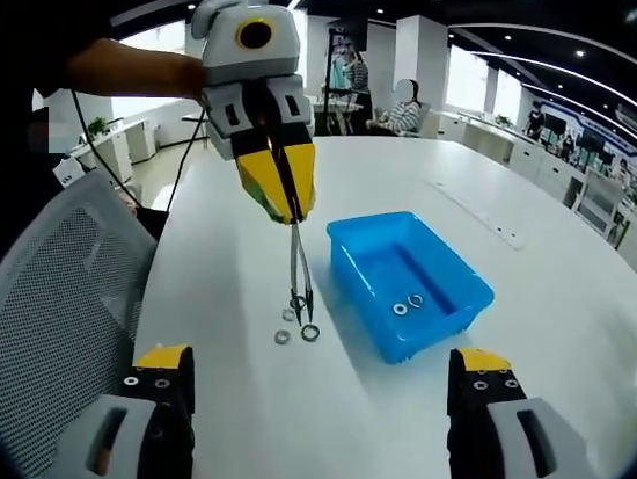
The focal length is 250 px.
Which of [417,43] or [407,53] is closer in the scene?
[417,43]

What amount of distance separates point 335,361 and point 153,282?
24.2cm

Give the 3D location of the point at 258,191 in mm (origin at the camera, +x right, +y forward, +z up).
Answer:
(-35, 139, 28)

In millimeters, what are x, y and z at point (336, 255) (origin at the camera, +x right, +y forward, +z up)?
(20, 276, -18)

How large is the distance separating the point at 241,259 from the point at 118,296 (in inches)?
7.14

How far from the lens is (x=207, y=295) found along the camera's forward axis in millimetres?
253

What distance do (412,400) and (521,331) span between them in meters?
0.172

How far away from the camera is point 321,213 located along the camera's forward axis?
0.403m

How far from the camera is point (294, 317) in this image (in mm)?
238

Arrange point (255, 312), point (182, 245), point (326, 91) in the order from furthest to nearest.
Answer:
point (326, 91)
point (182, 245)
point (255, 312)

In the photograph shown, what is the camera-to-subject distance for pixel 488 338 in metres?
0.204

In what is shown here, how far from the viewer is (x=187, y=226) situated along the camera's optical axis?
365mm

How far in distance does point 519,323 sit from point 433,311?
12.7cm

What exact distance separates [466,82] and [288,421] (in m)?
6.009

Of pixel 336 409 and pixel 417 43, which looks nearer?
pixel 336 409

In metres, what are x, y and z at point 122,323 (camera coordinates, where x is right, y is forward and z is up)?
(-0.243, 0.217, -0.102)

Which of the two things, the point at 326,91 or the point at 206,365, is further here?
the point at 326,91

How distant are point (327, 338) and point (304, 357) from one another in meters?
0.030

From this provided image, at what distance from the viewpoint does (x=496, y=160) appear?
2.523m

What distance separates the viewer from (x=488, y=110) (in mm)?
4250

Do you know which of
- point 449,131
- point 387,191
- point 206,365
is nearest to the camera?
point 206,365

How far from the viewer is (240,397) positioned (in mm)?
164

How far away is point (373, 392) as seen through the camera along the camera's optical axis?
17.2 centimetres
